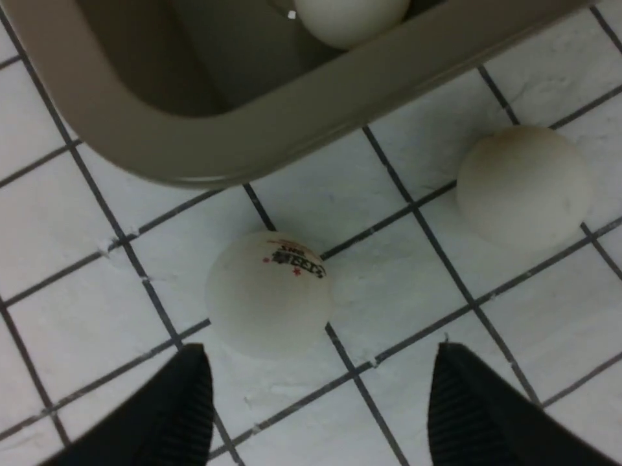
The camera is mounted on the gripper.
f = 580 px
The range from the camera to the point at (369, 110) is 117 millimeters.
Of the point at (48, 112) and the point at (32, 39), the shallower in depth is the point at (32, 39).
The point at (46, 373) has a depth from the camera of 196 millimeters.
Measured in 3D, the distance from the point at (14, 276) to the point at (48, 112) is 59 millimeters.
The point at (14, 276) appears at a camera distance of 201 millimeters.
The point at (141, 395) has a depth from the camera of 93 millimeters.
